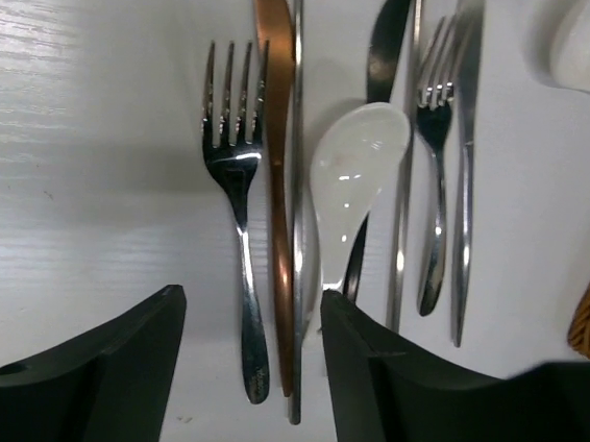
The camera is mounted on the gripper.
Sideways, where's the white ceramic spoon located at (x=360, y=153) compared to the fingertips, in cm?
Right: 4.6 centimeters.
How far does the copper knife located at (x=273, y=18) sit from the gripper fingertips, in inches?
4.2 inches.
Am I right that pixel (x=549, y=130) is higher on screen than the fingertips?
Yes.
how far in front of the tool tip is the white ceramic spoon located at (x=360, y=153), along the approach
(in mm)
61 millimeters.
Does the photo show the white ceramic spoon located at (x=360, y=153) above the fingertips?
Yes.
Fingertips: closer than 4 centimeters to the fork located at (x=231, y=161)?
No.
